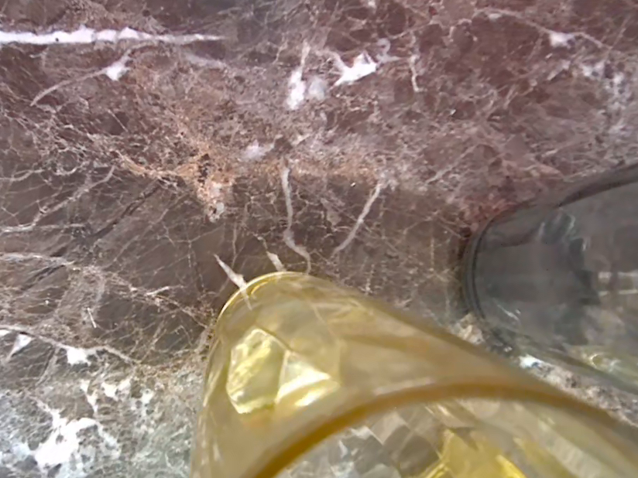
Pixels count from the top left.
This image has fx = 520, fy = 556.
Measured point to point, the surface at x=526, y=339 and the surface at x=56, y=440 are 190 millimeters apart.
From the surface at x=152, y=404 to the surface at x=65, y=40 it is 147 millimeters.
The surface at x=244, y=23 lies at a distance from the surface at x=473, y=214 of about 128 millimeters.
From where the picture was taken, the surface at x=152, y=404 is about 204 millimeters away.
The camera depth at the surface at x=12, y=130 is 191 millimeters.
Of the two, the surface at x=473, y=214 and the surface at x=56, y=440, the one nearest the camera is the surface at x=56, y=440.
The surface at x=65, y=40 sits 200 millimeters from the camera.
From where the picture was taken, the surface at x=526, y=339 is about 232 millimeters away.
